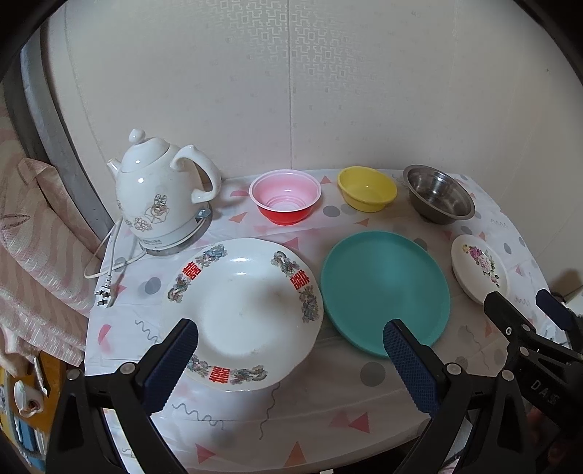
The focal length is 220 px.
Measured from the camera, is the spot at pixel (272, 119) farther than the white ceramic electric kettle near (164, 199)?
Yes
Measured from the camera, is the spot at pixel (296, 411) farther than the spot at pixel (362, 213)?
No
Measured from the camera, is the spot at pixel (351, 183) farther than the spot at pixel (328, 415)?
Yes
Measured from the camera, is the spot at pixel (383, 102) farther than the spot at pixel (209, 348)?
Yes
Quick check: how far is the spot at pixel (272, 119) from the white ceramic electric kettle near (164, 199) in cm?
25.0cm
